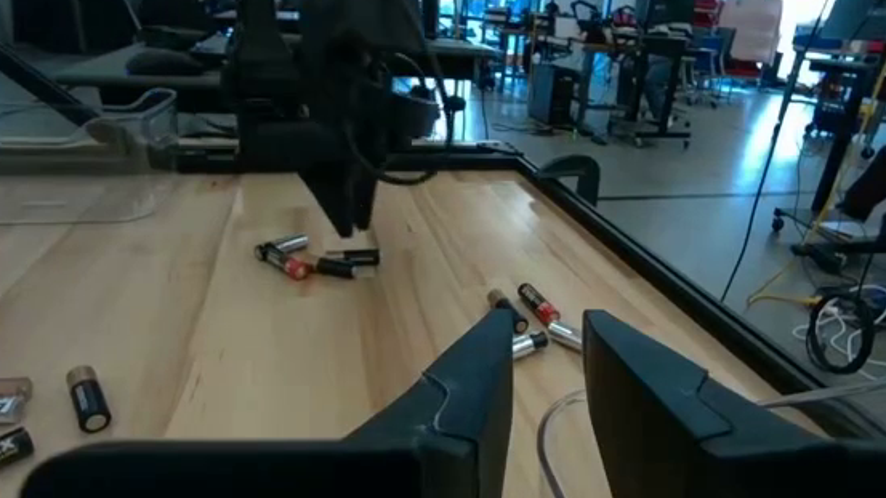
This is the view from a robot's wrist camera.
If the image were flipped so that left becomes right, which side of the small grey battery @ (x=564, y=333) would the small black-and-copper cylindrical battery @ (x=84, y=385) be on, left or right? -> Right.
Moving the center of a region of interest from the small grey battery @ (x=564, y=333) over to the small black-and-copper cylindrical battery @ (x=84, y=385), is the horizontal move to the right or left? -> Left.
